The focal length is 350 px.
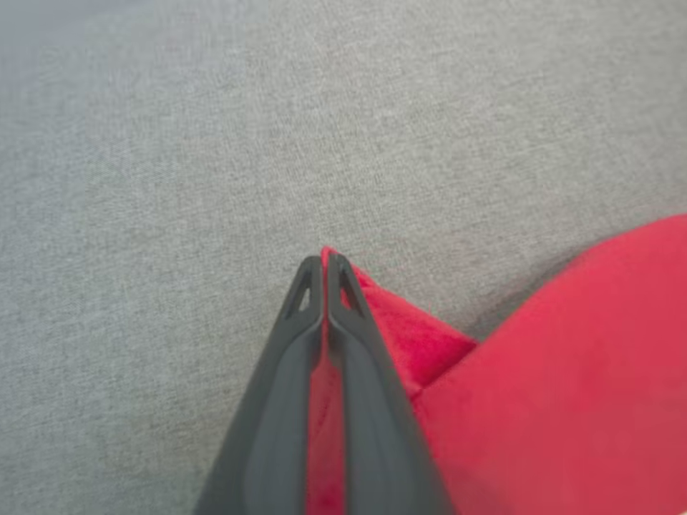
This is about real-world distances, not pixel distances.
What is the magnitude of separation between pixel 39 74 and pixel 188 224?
142 mm

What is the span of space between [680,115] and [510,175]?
0.293 feet

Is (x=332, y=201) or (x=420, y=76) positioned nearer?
(x=332, y=201)

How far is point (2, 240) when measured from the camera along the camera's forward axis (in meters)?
0.142

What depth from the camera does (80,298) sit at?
13.4cm

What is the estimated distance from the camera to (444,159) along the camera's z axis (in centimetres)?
15.2

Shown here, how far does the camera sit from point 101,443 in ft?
0.396

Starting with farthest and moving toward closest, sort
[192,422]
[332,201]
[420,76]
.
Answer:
1. [420,76]
2. [332,201]
3. [192,422]

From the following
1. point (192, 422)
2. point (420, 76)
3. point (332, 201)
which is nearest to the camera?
point (192, 422)

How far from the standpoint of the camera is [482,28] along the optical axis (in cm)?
17.8

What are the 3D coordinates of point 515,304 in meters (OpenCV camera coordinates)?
(0.064, 0.017, 0.136)

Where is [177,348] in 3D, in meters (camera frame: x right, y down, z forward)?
(-0.064, 0.035, 0.130)

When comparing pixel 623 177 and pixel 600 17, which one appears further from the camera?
pixel 600 17

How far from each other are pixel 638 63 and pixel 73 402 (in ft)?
0.957

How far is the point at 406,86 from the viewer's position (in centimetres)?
16.5

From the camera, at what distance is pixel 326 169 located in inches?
5.93

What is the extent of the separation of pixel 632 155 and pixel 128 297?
8.68 inches

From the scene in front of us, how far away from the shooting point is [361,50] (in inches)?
6.80

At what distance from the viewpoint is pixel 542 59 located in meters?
0.171

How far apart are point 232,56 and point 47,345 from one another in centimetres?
15.9

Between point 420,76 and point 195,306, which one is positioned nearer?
point 195,306

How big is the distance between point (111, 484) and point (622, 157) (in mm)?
241

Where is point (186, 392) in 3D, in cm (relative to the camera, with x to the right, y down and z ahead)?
(-5.8, 5.0, 12.6)
